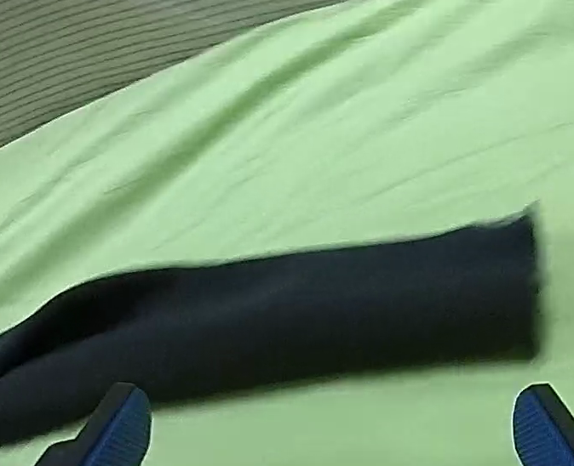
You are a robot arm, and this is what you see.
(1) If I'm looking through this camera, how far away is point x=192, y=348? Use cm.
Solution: Close to 22.2 cm.
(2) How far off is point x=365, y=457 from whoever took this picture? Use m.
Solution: The camera is 0.168 m from point x=365, y=457.
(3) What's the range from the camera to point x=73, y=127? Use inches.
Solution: Depth: 19.2 in.
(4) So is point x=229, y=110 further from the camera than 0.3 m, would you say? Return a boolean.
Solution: True
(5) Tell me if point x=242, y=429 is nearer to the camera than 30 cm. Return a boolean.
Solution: True
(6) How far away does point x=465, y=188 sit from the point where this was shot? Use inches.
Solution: Depth: 9.7 in.
